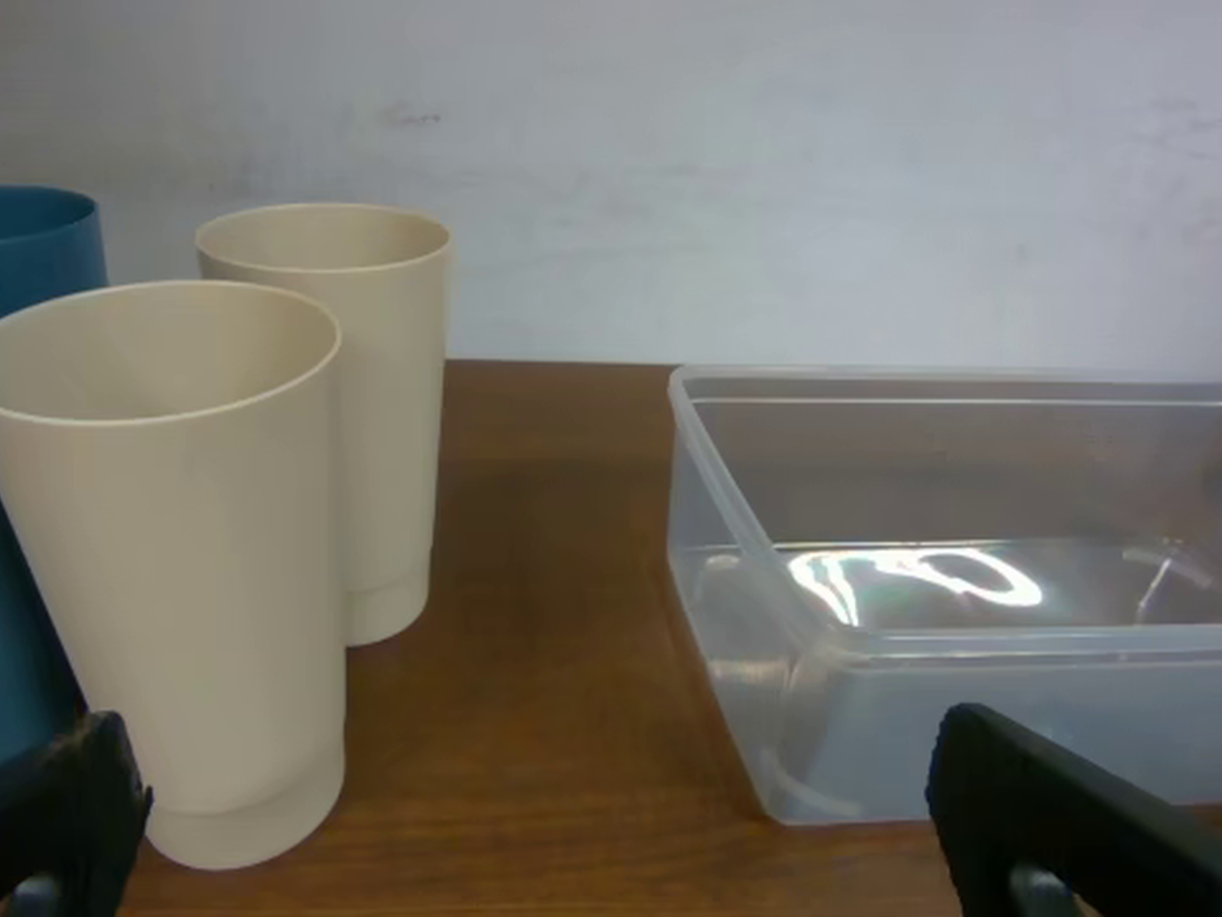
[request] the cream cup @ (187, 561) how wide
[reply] 3.0 in
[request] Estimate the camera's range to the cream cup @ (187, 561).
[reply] 7.5 in
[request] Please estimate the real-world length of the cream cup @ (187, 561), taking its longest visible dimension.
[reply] 7.0 in
